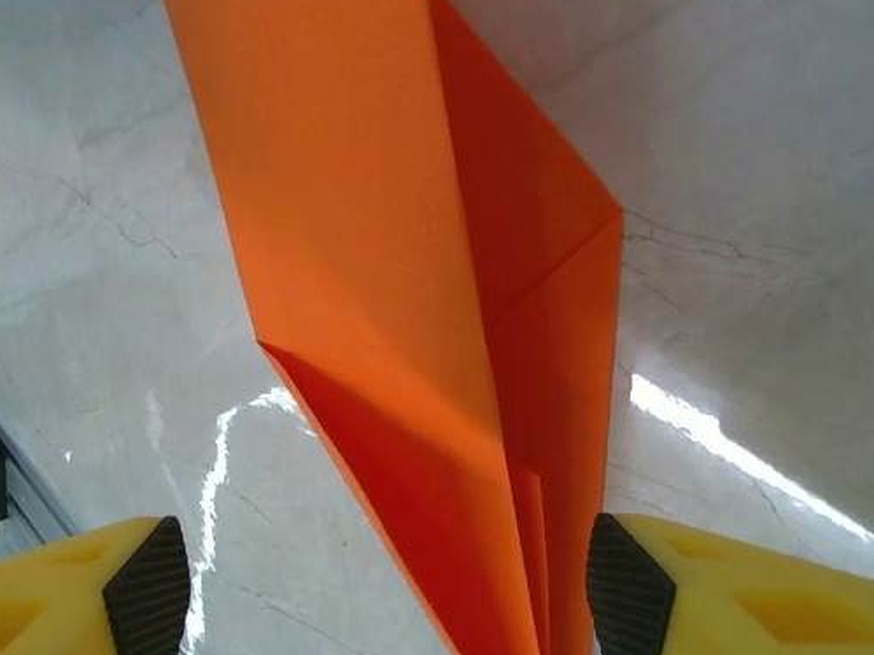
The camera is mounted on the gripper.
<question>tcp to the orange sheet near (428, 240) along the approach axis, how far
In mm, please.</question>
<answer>26</answer>
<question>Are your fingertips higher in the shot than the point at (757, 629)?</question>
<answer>yes</answer>
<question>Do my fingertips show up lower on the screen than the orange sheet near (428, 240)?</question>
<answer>yes</answer>
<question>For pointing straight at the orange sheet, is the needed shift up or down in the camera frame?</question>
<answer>up</answer>
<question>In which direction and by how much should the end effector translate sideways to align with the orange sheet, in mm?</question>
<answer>6 to the right</answer>
